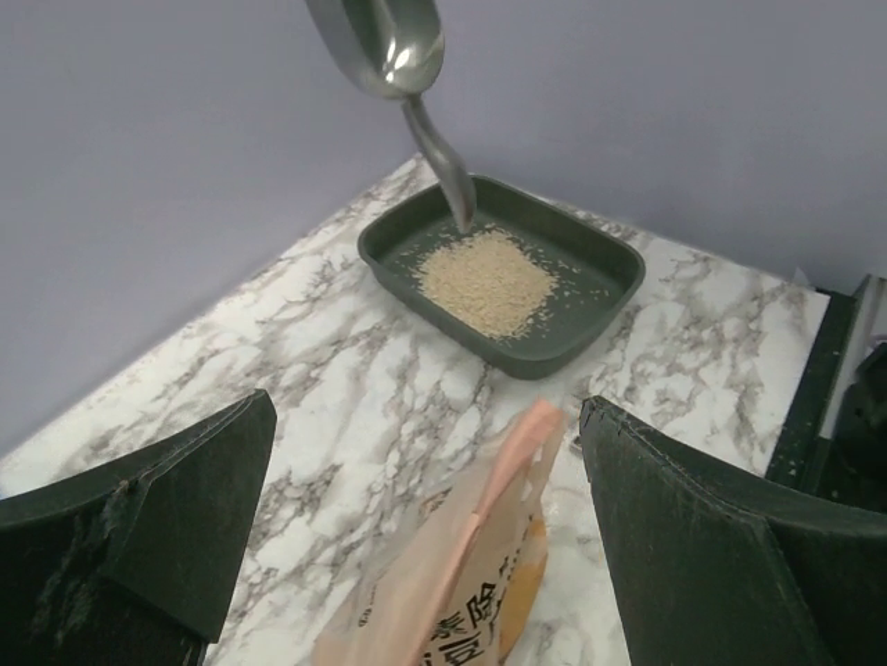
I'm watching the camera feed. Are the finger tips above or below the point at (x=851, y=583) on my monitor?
above
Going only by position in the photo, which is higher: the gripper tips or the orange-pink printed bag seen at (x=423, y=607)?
the gripper tips
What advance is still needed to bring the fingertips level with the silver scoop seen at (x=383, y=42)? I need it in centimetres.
23.2
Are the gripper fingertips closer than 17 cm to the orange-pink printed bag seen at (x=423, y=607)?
yes
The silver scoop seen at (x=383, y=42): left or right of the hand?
left
